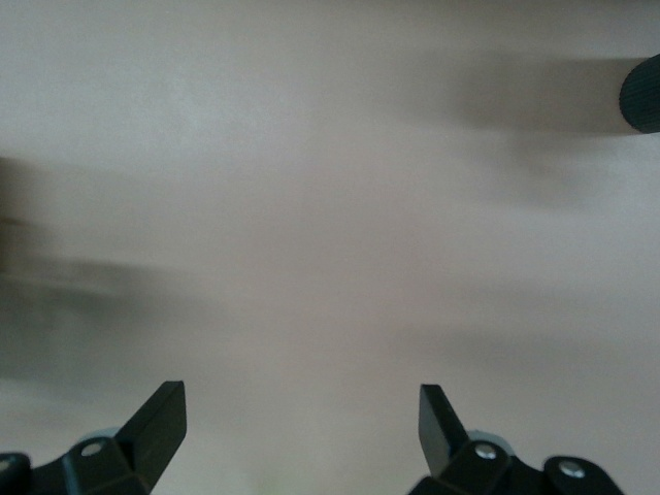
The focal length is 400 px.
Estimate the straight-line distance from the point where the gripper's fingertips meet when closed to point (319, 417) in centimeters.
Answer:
51.1

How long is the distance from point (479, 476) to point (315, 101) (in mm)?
522

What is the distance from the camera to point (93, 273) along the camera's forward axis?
61.3 centimetres

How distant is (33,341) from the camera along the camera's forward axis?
0.642 metres

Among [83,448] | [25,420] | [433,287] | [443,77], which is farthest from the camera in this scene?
[25,420]

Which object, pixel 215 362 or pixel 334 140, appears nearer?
pixel 334 140

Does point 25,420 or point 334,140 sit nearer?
point 334,140

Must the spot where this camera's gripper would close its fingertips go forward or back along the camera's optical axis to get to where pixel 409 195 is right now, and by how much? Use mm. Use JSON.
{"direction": "forward", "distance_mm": 396}

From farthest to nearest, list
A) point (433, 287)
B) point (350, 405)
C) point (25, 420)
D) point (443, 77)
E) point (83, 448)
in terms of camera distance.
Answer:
point (25, 420)
point (350, 405)
point (433, 287)
point (443, 77)
point (83, 448)

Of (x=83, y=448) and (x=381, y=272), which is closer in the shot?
(x=83, y=448)

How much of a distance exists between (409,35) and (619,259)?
42.4cm

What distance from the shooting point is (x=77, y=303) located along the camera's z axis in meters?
0.624

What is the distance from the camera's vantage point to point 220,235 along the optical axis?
58.9cm

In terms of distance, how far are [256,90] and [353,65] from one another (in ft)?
0.448

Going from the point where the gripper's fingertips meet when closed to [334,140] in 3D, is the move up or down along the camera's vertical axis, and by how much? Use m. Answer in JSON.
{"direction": "up", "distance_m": 0.210}

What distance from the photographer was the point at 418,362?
1.978 feet

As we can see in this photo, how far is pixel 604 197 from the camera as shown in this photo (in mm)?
542

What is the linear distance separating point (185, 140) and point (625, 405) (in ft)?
2.488

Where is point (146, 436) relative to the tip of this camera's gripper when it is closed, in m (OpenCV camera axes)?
(-0.045, -0.004, -0.045)

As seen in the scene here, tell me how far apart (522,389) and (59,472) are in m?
0.631

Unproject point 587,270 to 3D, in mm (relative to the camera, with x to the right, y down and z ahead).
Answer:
(361, 31, 562)

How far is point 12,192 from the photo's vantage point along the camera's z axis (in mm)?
599

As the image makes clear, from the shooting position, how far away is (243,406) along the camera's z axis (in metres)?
0.637

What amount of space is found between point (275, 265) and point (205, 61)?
0.987 ft

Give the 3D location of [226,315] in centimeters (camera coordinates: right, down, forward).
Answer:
(-16.3, 10.1, 61.1)

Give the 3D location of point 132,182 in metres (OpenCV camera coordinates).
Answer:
(-0.294, -0.099, 0.583)

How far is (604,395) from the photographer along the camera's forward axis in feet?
1.944
